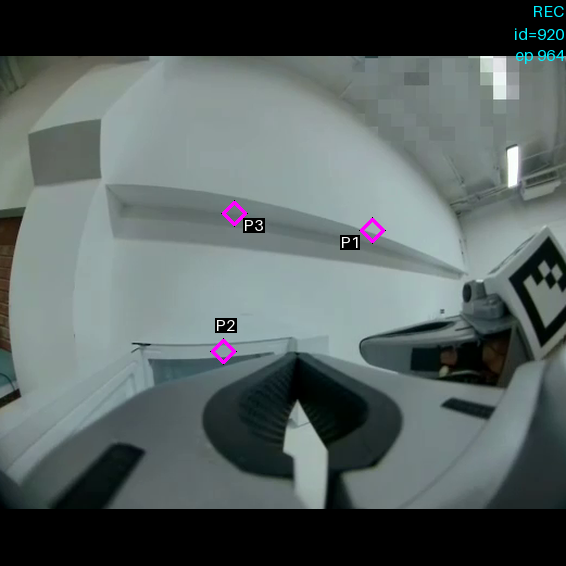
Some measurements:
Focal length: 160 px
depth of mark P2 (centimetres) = 33.3
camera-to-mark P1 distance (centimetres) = 87.5
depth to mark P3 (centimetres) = 68.8
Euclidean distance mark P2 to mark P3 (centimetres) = 58.0
